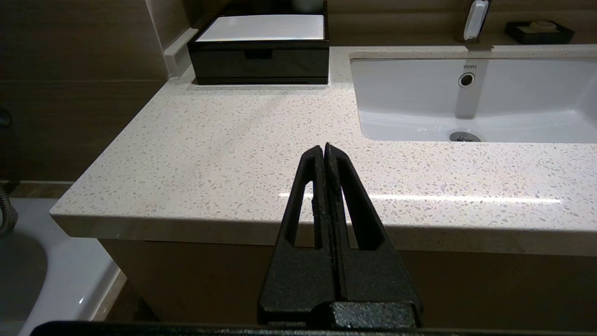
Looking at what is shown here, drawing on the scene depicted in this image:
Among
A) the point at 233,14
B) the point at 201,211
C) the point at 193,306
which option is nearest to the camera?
the point at 201,211

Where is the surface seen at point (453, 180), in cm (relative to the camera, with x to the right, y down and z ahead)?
(15.7, 1.0, 30.5)

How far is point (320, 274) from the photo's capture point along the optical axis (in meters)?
0.077

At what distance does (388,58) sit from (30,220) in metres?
0.772

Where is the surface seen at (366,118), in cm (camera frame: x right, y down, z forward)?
(14.5, -11.1, 64.1)

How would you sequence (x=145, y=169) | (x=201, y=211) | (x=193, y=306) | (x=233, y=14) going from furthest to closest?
(x=233, y=14)
(x=193, y=306)
(x=145, y=169)
(x=201, y=211)

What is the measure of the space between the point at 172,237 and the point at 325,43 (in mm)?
332

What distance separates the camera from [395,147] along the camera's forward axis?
0.351m

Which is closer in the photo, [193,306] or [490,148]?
[490,148]

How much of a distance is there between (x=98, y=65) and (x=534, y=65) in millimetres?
795

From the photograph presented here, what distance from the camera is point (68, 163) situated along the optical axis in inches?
26.58

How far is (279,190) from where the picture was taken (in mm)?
307

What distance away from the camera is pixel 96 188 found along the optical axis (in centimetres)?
32.1

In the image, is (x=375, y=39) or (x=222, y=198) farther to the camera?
(x=375, y=39)

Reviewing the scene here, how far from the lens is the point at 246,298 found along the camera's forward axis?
1.311ft

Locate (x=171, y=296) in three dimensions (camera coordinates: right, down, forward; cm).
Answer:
(-17.5, 17.4, 42.0)

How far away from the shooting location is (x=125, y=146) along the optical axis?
37.5cm

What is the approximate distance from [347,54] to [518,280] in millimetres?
457

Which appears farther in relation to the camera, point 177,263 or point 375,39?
point 375,39

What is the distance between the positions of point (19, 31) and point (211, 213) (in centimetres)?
49.2

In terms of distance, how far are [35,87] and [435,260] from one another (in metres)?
0.708

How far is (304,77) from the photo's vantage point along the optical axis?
0.477m

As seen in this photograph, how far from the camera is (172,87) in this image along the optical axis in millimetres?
490
